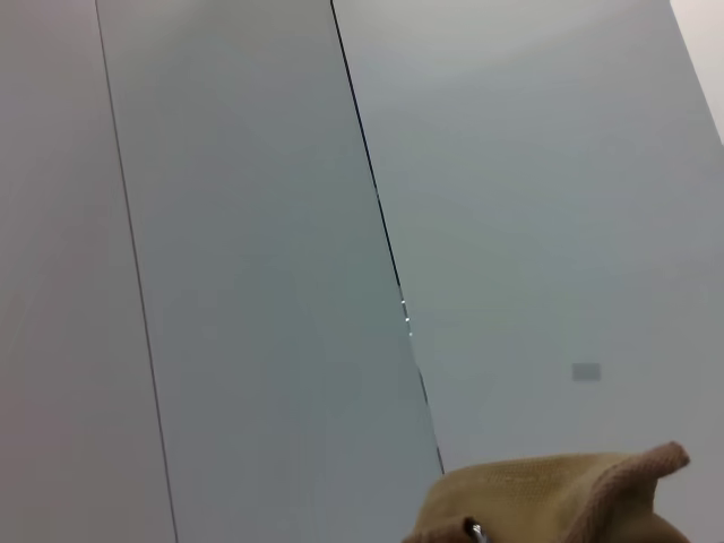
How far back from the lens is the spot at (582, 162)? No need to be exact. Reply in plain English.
The distance from the camera to the spot at (582, 162) is 78 cm.
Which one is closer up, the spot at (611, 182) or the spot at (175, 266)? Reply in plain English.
Between the spot at (175, 266) and the spot at (611, 182), the nearer to the camera turns out to be the spot at (175, 266).
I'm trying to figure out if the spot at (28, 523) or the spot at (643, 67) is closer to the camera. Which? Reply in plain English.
Comparing the spot at (28, 523) and the spot at (643, 67), the smaller distance from the camera belongs to the spot at (28, 523).
